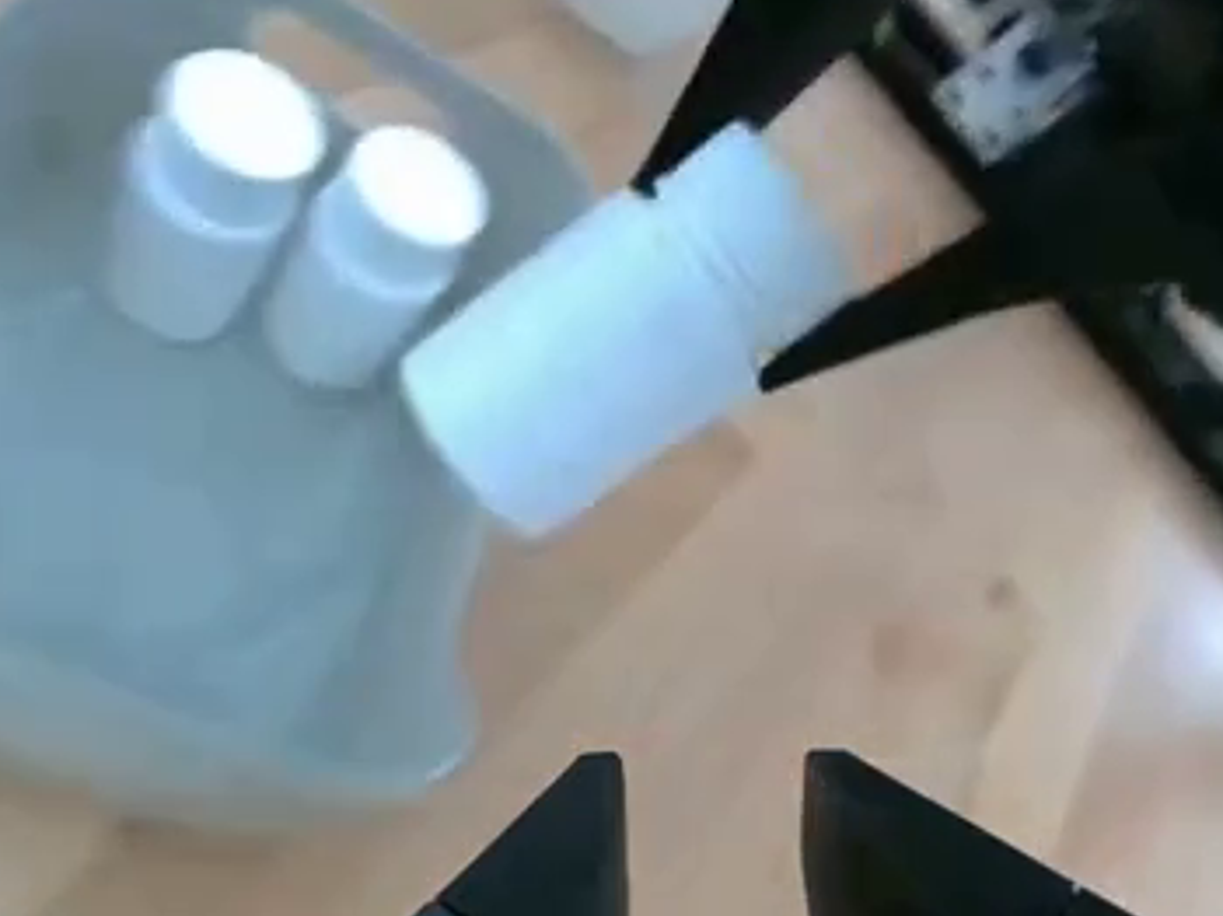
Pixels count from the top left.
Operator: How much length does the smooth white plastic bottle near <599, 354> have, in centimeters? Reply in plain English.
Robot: It comes to about 6.8 cm.
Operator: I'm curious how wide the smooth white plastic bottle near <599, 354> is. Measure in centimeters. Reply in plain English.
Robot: About 3.7 cm, judging by the image.
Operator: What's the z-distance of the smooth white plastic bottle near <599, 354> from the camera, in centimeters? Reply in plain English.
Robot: I'd say 17.5 cm.
